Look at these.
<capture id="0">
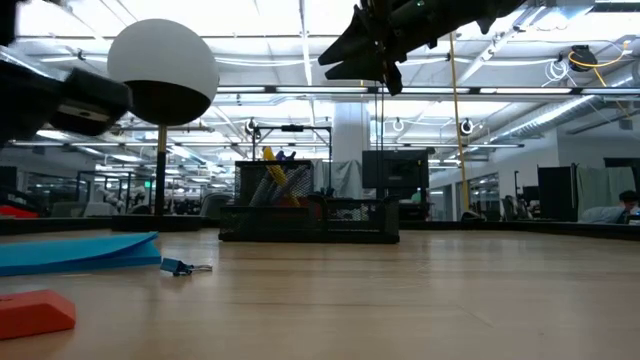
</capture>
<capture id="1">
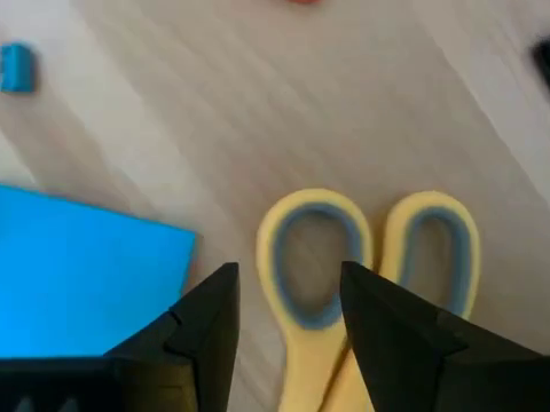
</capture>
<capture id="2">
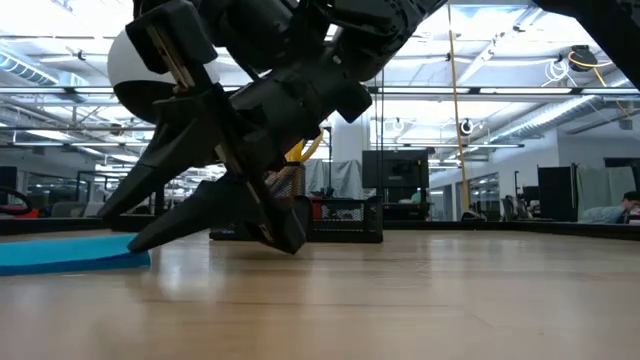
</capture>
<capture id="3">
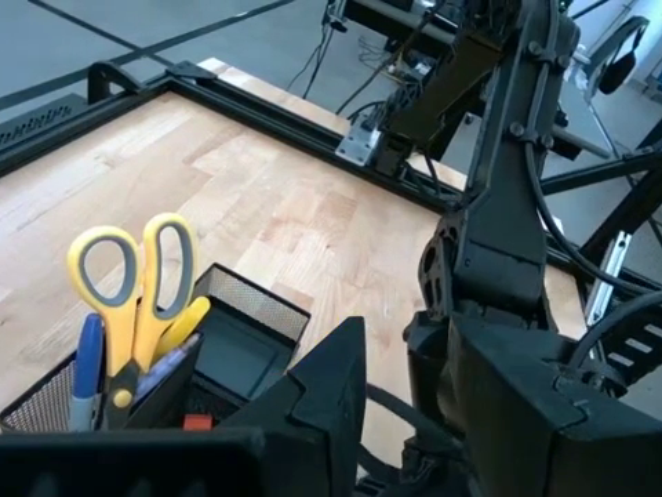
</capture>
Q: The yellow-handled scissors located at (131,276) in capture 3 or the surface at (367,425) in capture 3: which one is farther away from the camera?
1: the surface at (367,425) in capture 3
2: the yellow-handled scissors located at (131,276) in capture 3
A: 1
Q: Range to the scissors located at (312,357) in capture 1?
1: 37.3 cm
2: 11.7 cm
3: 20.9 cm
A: 2
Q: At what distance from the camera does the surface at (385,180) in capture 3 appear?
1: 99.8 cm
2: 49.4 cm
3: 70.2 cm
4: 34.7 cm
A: 3
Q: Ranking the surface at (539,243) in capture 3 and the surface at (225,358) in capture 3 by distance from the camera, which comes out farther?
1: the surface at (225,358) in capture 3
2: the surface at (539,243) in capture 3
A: 1
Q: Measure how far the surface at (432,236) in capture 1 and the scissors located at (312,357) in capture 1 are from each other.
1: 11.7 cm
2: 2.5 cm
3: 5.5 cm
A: 3
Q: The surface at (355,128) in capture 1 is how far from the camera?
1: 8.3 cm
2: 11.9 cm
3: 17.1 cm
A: 2
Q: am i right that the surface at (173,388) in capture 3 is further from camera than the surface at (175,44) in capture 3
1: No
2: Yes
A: 1
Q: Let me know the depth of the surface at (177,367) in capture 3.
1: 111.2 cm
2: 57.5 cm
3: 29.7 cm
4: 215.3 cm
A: 3
